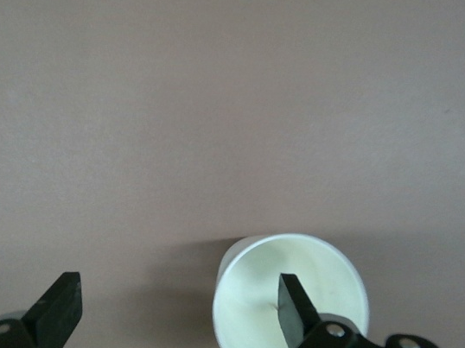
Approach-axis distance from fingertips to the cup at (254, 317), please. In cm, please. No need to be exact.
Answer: 7 cm
